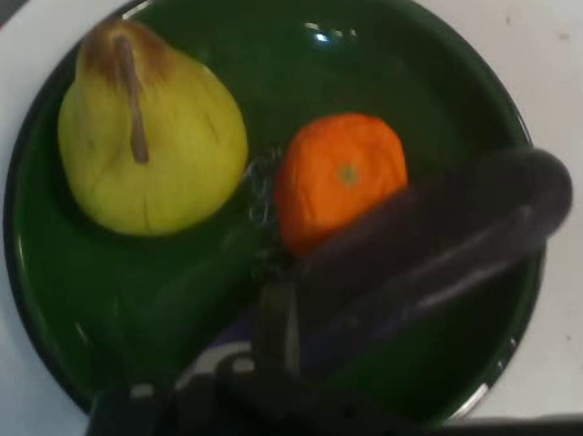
<question>If the pear were knocked directly away from the small orange fruit at (x=344, y=163), would it slide toward the left or right edge of the picture?</question>
<answer>Left</answer>
<question>If a robot that mixes up left and right were told to grab the one on the left in this view, which of the small orange fruit at (x=344, y=163) or the pear would it grab?</question>
<answer>The small orange fruit</answer>
